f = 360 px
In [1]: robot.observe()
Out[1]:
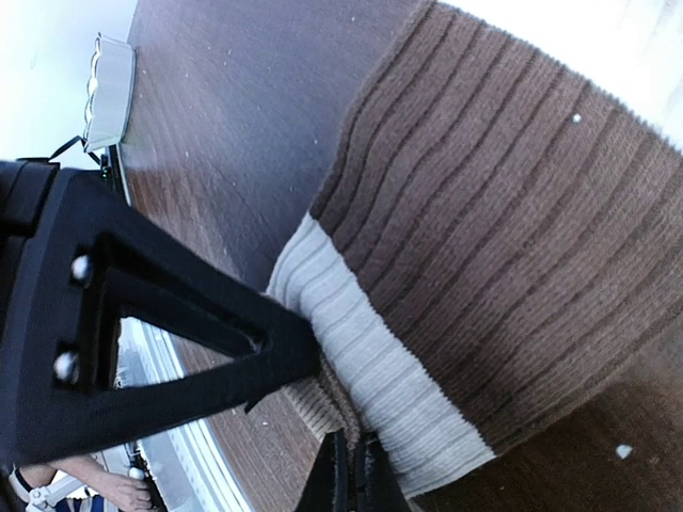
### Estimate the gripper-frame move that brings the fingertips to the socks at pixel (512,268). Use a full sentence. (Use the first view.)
The arm brings its fingertips to the socks at pixel (512,268) by translating the gripper 2.8 cm to the right, 6.1 cm up and 0.9 cm back.

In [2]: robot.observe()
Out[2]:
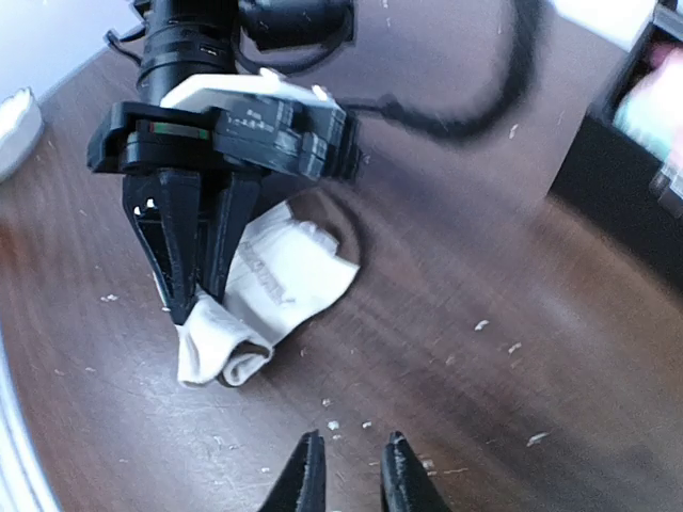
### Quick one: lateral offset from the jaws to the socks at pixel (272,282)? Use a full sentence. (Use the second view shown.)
Measured sideways from the fingers, the position of the socks at pixel (272,282) is 4.3 cm to the left.

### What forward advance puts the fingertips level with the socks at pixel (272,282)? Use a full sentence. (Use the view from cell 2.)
The forward offset of the socks at pixel (272,282) from the gripper's fingertips along the gripper's pointing direction is 11.3 cm.

